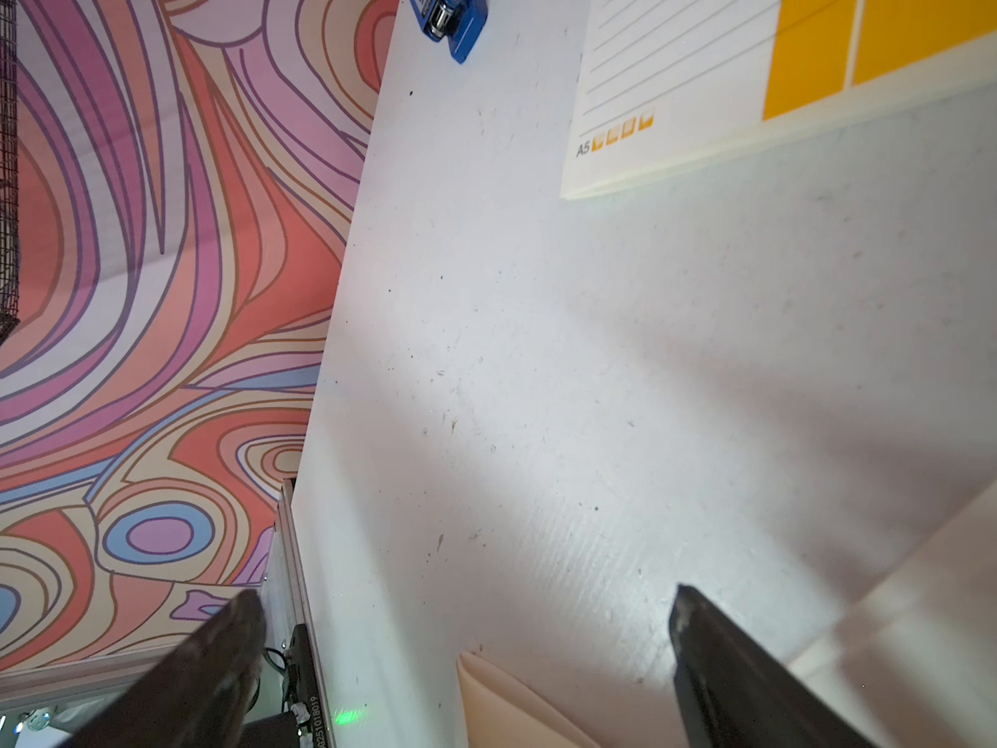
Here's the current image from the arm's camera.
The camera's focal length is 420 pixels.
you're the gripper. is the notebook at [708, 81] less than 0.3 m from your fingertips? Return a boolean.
True
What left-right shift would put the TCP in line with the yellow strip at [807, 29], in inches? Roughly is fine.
right: 4
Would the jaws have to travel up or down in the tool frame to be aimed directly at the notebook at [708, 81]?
up
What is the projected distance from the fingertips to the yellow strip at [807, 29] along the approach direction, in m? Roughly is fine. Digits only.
0.08
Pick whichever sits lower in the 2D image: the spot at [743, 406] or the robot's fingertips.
The robot's fingertips
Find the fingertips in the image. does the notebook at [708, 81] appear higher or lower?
Higher
